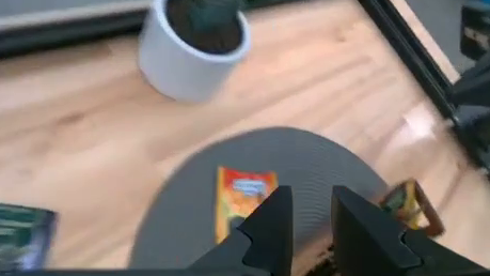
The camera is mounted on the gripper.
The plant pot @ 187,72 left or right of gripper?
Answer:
Left.
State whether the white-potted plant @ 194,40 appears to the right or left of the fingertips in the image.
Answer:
Left.
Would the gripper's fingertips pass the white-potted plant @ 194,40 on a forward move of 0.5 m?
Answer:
Yes.
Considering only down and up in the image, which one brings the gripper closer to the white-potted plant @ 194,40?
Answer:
Up.
